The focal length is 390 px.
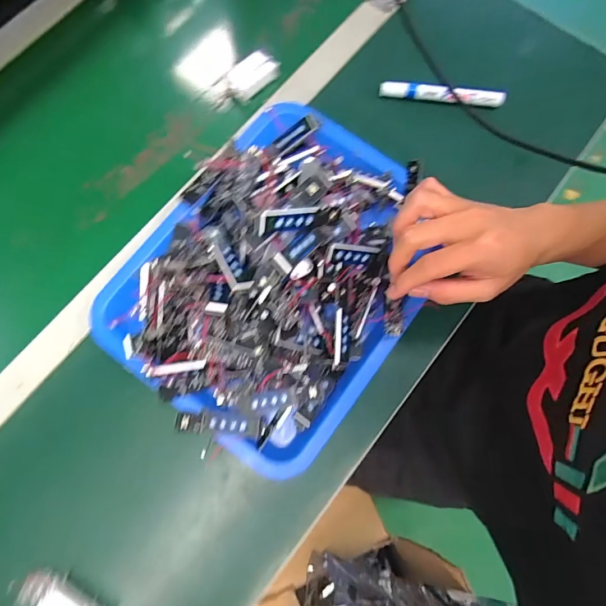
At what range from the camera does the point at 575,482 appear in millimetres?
264

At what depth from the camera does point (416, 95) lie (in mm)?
475

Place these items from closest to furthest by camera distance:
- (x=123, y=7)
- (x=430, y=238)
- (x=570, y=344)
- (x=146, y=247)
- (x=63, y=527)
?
(x=430, y=238) < (x=570, y=344) < (x=146, y=247) < (x=63, y=527) < (x=123, y=7)

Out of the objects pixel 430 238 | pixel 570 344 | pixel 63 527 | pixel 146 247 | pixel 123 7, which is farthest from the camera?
pixel 123 7

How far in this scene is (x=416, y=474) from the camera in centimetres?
54.0

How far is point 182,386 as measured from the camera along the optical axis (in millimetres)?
366

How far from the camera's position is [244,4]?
2.125ft

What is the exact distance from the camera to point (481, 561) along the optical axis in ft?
2.730

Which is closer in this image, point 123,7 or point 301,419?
point 301,419

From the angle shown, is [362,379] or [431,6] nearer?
[362,379]

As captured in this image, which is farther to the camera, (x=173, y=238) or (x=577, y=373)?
(x=173, y=238)

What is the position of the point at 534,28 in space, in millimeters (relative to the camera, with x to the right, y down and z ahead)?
(292, -347, 495)

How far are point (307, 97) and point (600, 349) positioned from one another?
1.432 ft

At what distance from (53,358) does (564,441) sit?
0.470 meters

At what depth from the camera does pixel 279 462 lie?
0.356 meters

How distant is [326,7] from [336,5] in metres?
0.015

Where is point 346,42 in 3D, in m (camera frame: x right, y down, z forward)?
(0.056, -0.337, 0.507)

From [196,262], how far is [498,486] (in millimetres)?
364

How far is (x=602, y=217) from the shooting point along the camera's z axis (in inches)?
12.80

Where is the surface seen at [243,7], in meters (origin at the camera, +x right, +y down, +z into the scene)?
(-0.099, -0.494, 0.655)

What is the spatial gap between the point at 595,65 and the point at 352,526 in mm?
756

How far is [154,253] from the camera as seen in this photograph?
40.5 cm

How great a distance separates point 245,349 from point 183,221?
153mm
